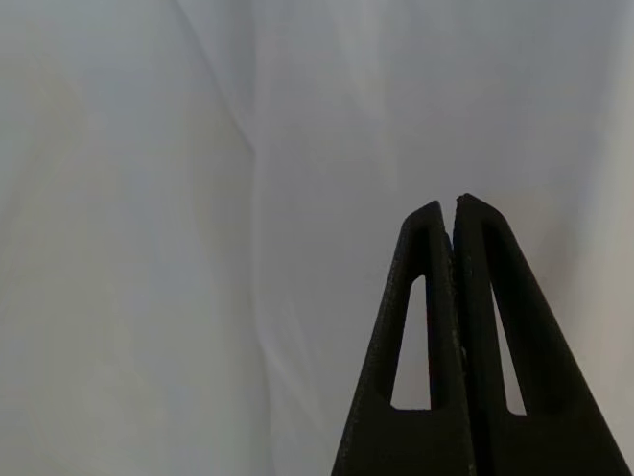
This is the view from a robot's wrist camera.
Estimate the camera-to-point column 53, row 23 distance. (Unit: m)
0.185
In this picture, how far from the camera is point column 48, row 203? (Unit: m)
0.184
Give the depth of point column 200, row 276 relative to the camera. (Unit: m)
0.192
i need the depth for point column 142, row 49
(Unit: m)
0.186
